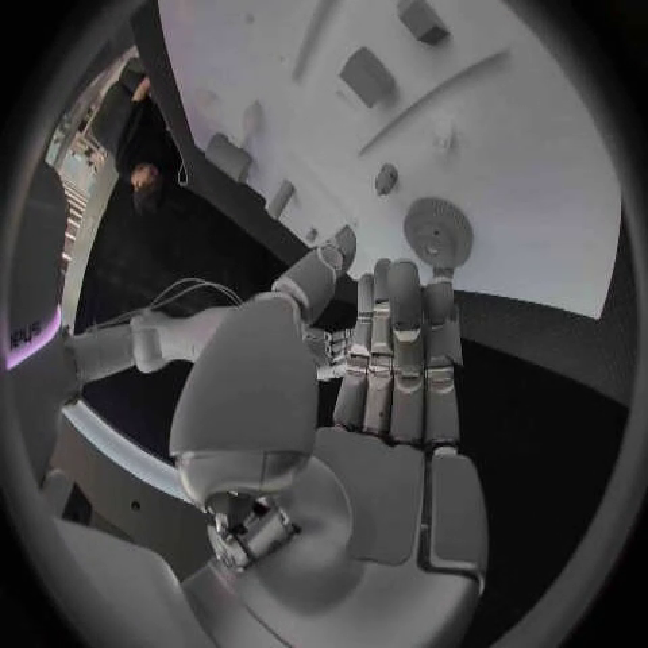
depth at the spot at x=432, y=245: 127 mm
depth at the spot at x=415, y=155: 94 mm
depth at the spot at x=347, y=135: 105 mm
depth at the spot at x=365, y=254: 248 mm
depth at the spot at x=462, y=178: 84 mm
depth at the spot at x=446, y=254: 123 mm
